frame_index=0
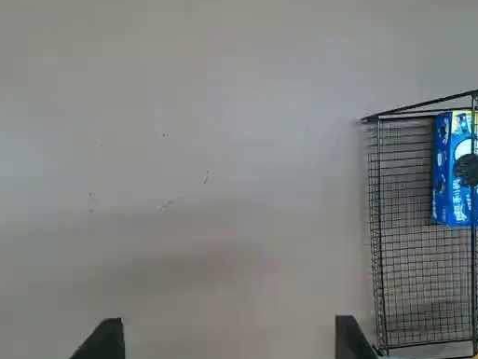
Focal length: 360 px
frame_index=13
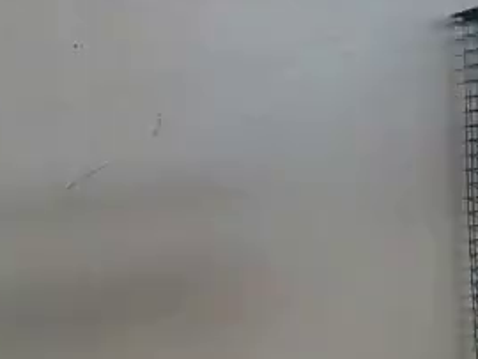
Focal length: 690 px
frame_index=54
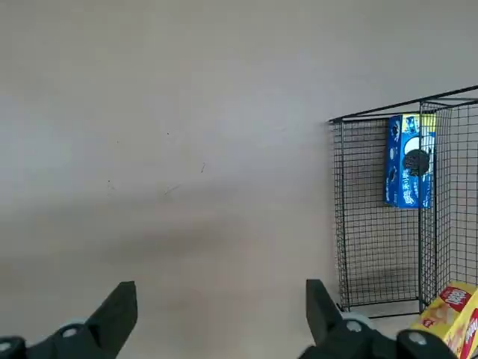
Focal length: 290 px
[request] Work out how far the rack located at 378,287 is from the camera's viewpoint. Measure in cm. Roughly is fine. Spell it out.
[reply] Sixty-one centimetres.
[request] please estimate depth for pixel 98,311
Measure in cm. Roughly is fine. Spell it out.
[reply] Eleven centimetres.
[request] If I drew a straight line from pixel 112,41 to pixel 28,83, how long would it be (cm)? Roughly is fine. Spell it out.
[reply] Nineteen centimetres.
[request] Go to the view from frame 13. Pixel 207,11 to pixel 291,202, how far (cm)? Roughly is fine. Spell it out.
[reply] Eighteen centimetres.
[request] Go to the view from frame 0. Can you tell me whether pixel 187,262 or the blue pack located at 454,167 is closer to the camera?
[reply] The blue pack located at 454,167.
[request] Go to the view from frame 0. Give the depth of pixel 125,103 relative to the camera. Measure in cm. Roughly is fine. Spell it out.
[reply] Fifty-nine centimetres.
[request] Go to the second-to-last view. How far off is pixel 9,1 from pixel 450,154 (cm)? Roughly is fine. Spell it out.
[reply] Forty centimetres.
